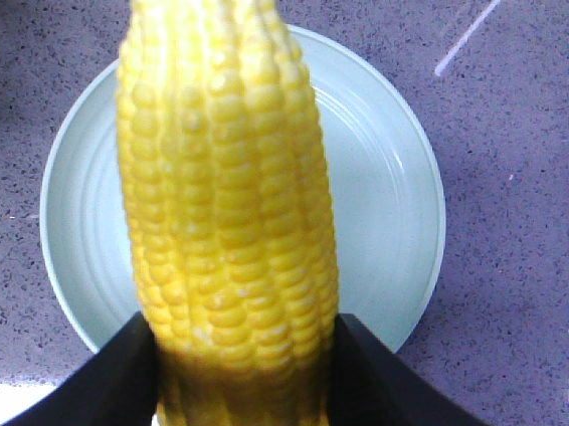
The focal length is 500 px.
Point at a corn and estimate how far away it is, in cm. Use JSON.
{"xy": [228, 203], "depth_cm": 9.2}
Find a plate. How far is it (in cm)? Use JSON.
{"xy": [384, 173], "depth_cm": 26.5}
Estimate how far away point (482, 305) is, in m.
0.276
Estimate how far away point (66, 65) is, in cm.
27.9
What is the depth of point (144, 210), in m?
0.097
